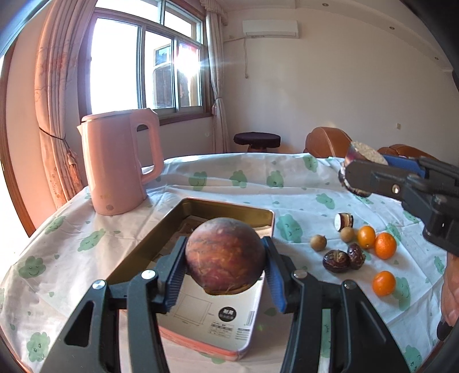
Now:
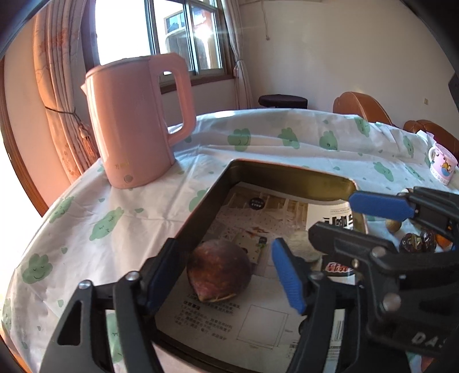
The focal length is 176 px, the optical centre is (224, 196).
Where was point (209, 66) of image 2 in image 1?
[190, 104]
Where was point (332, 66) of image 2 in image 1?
[305, 103]
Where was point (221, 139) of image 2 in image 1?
[183, 180]
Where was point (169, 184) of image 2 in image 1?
[140, 214]
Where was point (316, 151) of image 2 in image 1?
[260, 189]
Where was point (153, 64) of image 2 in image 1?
[132, 117]
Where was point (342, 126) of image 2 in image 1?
[290, 165]
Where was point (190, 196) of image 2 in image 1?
[154, 223]
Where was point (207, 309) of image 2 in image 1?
hidden
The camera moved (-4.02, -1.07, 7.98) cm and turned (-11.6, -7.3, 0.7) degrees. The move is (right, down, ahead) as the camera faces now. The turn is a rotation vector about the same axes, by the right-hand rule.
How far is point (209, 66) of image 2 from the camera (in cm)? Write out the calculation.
Same point in image 1: (190, 104)
Lens distortion: too large to triangulate
Depth ≈ 158.1 cm
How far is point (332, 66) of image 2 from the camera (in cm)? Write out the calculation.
Same point in image 1: (305, 103)
Lens distortion: too large to triangulate
Depth ≈ 145.7 cm
